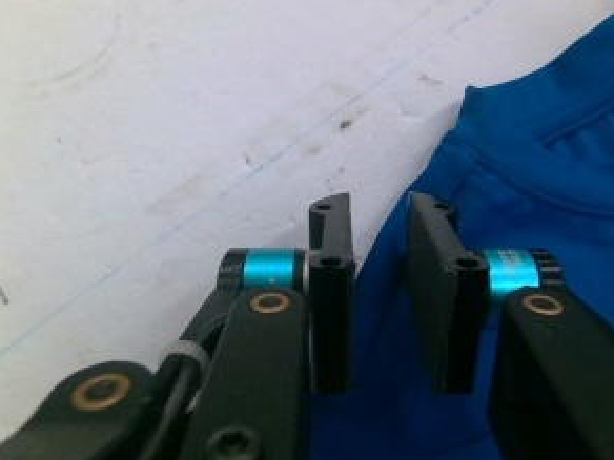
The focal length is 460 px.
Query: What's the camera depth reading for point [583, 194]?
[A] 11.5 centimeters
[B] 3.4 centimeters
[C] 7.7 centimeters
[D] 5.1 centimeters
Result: [A] 11.5 centimeters
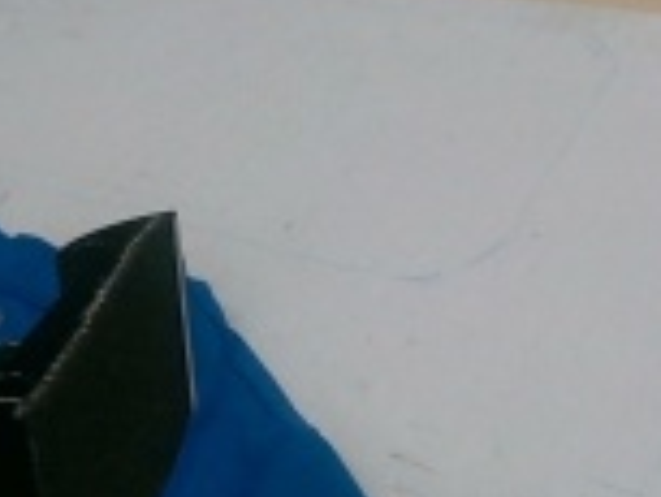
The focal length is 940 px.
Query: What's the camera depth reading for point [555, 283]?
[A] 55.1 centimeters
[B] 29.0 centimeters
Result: [B] 29.0 centimeters
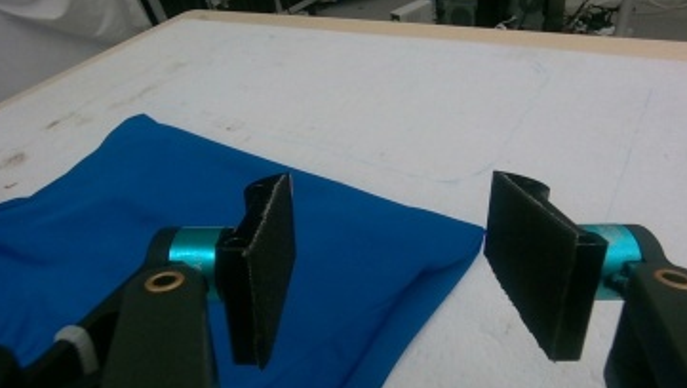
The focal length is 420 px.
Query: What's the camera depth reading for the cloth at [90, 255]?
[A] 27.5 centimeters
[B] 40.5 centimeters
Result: [A] 27.5 centimeters
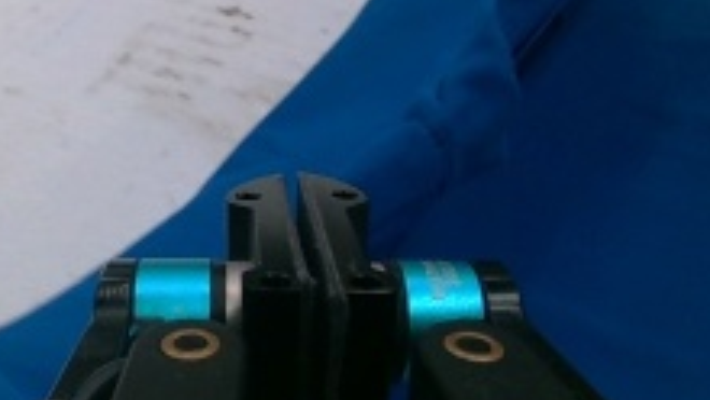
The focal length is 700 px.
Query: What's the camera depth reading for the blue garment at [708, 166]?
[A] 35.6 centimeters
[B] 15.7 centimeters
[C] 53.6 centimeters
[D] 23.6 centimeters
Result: [D] 23.6 centimeters
